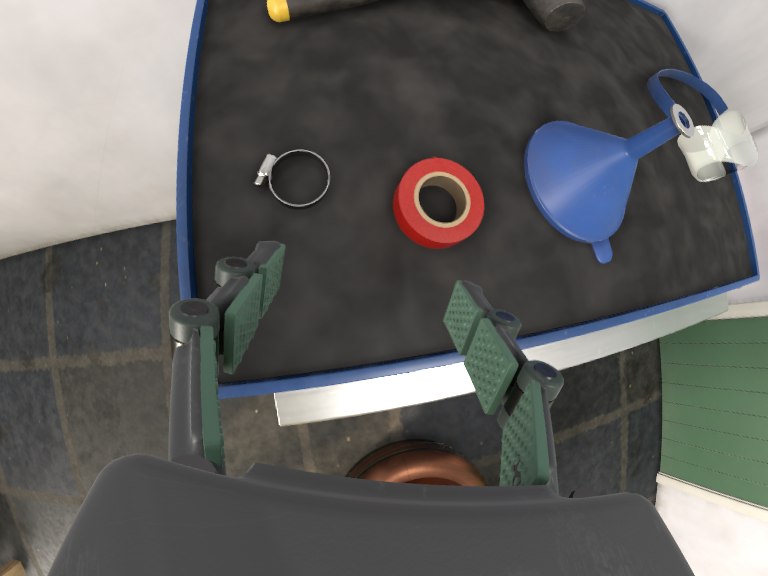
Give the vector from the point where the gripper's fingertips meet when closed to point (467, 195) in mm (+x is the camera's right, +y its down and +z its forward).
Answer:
(66, -70, 81)

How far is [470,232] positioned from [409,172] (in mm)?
59

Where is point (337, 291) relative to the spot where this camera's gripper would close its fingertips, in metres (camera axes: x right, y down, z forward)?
(-0.024, -0.003, 0.079)

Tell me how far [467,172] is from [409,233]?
0.203 ft

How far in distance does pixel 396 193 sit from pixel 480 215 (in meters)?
0.061

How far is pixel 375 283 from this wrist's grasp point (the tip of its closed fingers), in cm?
8.4

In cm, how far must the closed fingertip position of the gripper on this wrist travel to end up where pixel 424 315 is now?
9.5

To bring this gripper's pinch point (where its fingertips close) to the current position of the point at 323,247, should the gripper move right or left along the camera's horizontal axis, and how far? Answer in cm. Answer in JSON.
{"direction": "left", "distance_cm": 3.4}

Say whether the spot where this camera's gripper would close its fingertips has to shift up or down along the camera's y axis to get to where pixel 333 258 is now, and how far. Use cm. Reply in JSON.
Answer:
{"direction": "up", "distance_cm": 2.5}

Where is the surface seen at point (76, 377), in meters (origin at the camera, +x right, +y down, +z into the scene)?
(-1.122, 0.327, 1.008)

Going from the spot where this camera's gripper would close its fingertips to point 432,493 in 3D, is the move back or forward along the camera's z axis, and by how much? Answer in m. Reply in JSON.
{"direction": "back", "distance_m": 0.118}

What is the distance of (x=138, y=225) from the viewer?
1.101m

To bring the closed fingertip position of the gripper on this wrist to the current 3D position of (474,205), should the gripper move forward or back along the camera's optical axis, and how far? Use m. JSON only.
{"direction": "forward", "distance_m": 0.081}

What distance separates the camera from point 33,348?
97.7cm

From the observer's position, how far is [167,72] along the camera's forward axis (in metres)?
0.455

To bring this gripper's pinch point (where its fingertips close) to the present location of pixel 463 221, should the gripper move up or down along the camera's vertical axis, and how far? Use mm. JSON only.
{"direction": "up", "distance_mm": 51}

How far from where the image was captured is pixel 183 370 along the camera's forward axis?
8.6 cm

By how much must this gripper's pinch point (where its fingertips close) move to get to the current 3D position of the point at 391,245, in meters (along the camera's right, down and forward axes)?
(0.012, -0.035, 0.088)

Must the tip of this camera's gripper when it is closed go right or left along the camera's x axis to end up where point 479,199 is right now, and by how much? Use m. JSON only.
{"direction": "right", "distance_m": 0.075}

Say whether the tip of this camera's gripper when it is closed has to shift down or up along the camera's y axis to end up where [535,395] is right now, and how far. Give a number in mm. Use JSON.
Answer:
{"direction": "down", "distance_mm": 28}
